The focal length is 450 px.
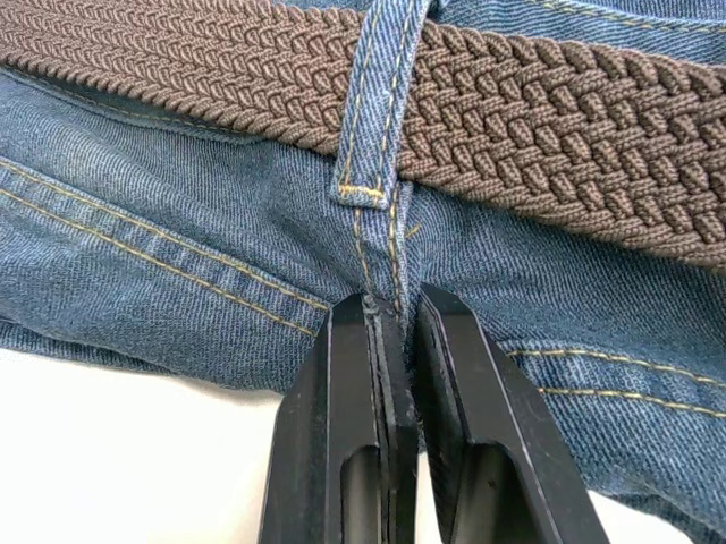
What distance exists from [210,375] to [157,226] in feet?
0.131

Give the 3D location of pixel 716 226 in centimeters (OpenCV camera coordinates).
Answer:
(6.3, -0.6, 7.7)

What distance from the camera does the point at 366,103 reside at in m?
0.091

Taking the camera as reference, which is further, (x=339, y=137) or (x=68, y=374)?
(x=68, y=374)

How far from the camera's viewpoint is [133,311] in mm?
108

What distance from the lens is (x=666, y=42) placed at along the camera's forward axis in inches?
3.58

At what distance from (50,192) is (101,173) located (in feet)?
0.048

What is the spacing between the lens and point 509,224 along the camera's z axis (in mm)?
96

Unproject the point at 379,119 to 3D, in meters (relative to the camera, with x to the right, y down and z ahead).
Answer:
(0.004, -0.029, 0.091)

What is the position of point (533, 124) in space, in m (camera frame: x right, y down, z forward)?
(0.035, -0.028, 0.088)

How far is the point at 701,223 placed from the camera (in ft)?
0.259

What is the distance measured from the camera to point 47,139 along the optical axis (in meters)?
0.124

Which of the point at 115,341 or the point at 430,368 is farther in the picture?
the point at 115,341

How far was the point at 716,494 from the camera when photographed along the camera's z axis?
0.075 metres

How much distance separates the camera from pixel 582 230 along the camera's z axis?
88mm

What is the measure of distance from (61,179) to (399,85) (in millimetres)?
96

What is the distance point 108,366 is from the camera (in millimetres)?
120

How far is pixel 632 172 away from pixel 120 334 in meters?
0.119

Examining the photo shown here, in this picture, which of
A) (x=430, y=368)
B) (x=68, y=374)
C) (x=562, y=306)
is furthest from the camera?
(x=68, y=374)

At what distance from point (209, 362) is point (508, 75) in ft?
0.302

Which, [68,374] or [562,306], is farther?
[68,374]

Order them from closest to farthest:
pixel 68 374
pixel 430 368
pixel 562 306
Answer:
pixel 430 368 → pixel 562 306 → pixel 68 374
